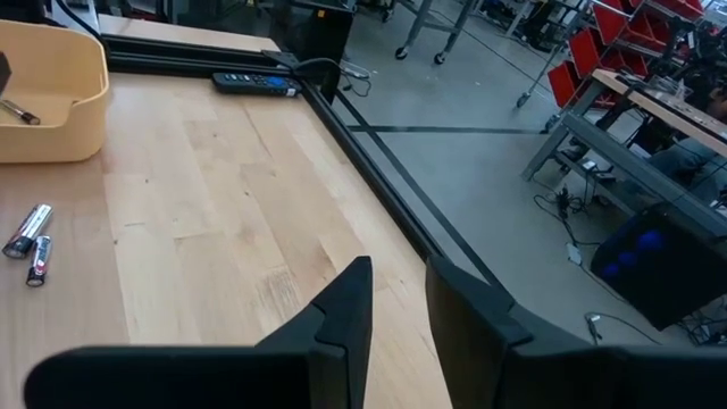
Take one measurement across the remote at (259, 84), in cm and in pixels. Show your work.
True size ≈ 13.8 cm
Endpoints: (212, 82), (300, 86)
Apparent size = √((300 - 212)² + (86 - 82)²) = 88 px
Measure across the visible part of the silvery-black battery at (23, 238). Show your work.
True size ≈ 5.1 cm
Endpoints: (10, 257), (48, 206)
Apparent size = √((48 - 10)² + (257 - 206)²) = 64 px
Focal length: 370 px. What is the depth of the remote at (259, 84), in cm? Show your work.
Depth = focal length · true size / apparent size = 370 · 13.8 / 88 = 58.0 cm
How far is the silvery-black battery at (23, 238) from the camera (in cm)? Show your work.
Depth = focal length · true size / apparent size = 370 · 5.1 / 64 = 29.5 cm
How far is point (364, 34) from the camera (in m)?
3.847
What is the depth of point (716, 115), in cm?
209.7
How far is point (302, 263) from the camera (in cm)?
37.6
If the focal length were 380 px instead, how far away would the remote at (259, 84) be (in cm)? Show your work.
Depth = focal length · true size / apparent size = 380 · 13.8 / 88 = 59.6 cm
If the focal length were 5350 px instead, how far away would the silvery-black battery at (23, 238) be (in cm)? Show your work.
Depth = focal length · true size / apparent size = 5350 · 5.1 / 64 = 426.3 cm
